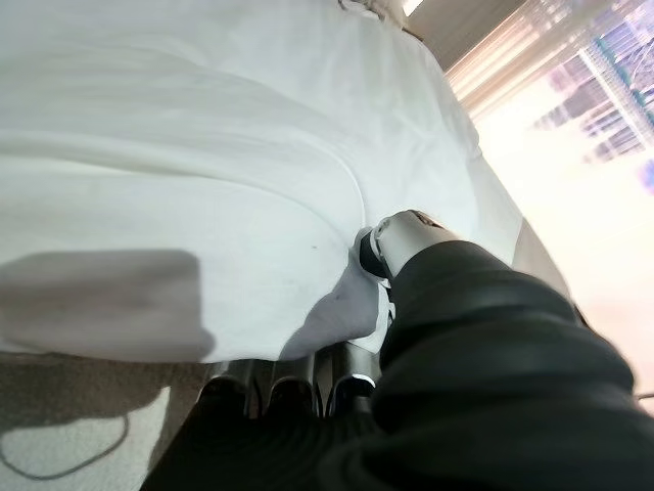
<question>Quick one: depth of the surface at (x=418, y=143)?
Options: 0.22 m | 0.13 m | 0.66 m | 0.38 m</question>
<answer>0.66 m</answer>
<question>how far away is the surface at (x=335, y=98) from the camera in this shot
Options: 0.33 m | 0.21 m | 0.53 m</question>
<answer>0.53 m</answer>
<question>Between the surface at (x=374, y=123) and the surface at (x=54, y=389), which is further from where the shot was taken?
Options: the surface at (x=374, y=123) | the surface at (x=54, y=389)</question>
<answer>the surface at (x=374, y=123)</answer>
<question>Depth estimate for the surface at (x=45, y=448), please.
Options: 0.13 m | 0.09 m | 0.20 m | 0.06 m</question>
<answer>0.20 m</answer>
